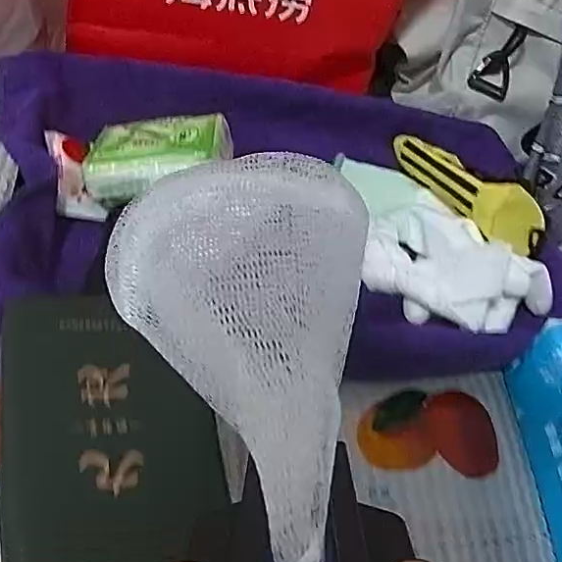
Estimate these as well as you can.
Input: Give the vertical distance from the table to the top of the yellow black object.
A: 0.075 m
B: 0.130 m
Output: A
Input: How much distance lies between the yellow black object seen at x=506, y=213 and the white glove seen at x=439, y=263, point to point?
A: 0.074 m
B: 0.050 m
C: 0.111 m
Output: B
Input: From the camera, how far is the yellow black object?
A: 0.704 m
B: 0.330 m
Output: B
